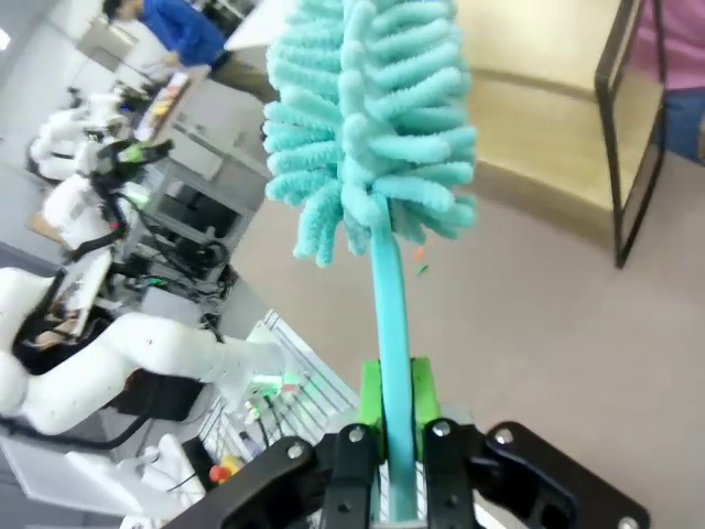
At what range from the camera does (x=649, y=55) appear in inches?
12.22

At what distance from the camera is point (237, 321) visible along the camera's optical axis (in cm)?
223.9

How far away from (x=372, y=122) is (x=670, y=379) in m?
0.50

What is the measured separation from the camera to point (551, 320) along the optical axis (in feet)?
1.62

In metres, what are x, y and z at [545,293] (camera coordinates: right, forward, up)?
(0.280, 0.508, -0.026)

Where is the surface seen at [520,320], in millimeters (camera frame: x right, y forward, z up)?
(246, 520, -63)

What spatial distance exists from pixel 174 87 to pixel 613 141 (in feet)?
6.93

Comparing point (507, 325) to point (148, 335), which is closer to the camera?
point (507, 325)

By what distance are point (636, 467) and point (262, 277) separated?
31.15 inches

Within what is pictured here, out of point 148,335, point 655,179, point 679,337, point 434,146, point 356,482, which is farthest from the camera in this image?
point 148,335

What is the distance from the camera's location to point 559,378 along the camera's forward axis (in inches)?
18.20

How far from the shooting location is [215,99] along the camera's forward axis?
3.53m

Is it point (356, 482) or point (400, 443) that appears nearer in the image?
point (356, 482)

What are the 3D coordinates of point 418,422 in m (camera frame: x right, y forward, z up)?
(0.023, 0.118, -0.046)

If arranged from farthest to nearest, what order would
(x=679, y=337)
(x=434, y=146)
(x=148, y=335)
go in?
(x=148, y=335) > (x=679, y=337) > (x=434, y=146)

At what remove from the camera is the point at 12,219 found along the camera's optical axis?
13.369 feet

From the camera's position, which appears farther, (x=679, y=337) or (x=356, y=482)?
(x=679, y=337)

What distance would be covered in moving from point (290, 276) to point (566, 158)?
1.924 ft

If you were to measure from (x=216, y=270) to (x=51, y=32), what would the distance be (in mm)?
4297

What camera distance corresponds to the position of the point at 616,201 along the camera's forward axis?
311 mm

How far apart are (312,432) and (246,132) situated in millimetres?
2634

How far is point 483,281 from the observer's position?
0.57 meters

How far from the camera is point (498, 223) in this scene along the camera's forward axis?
0.59m
